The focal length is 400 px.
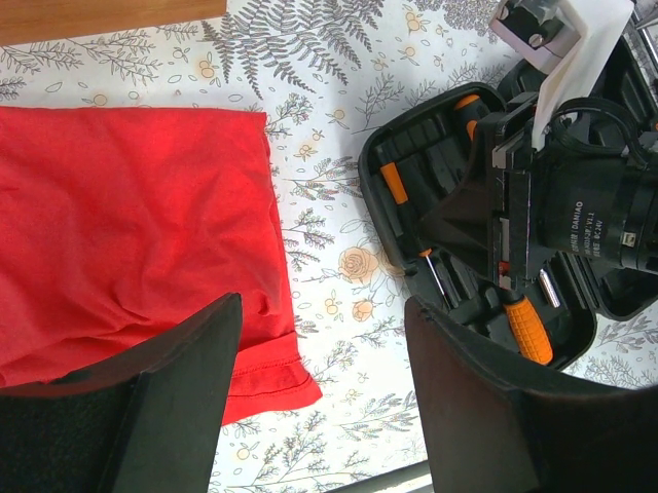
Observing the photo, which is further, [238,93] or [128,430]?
[238,93]

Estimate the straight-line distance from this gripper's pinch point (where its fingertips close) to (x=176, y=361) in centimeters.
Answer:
6.9

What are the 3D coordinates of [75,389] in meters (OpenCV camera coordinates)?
(-0.041, 0.022, 0.063)

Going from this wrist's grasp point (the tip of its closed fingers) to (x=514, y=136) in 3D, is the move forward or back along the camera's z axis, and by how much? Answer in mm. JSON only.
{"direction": "forward", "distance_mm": 46}

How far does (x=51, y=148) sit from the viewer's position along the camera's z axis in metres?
0.26

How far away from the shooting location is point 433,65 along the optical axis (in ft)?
1.14

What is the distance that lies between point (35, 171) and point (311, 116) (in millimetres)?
193

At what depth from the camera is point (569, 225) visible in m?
0.19

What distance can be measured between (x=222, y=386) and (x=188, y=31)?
0.28m

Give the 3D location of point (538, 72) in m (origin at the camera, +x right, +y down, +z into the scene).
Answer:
(0.181, -0.158, 0.347)

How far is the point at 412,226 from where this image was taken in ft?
1.03

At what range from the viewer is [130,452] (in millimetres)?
67

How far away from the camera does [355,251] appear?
327mm

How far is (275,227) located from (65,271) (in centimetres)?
13.7

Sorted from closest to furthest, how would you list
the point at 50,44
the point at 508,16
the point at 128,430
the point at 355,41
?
the point at 128,430
the point at 508,16
the point at 50,44
the point at 355,41

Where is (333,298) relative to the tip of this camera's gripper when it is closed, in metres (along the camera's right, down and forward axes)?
(0.005, 0.019, 0.173)

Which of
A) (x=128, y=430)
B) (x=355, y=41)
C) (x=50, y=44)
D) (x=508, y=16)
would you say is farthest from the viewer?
(x=355, y=41)

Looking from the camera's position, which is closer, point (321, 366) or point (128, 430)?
point (128, 430)

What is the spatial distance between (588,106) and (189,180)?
235mm

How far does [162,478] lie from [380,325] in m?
0.26

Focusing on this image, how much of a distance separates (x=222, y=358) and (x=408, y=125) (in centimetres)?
25.4

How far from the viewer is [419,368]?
0.13m

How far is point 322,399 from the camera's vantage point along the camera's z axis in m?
0.32

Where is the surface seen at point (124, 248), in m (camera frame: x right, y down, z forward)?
(-0.135, -0.003, 0.258)

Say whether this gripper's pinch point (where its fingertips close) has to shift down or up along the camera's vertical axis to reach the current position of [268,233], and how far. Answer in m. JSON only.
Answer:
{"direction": "up", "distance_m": 0.031}

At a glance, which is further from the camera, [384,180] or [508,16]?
[384,180]

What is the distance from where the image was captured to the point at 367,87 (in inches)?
13.03
